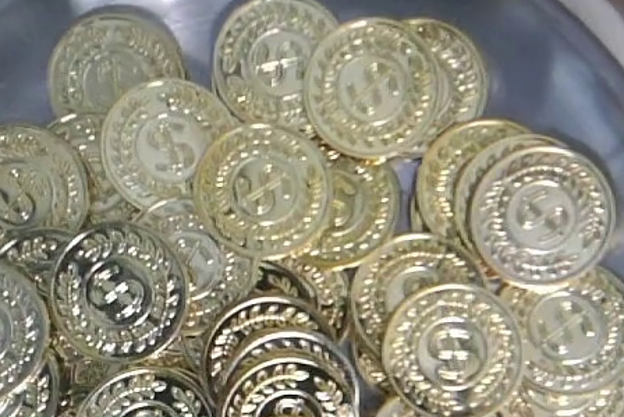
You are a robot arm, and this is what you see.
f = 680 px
What's the grasp width for the gold coin at (372, 73) in cm? 3.2
Let me know the depth of the gold coin at (372, 73). Answer in cm. 16.8
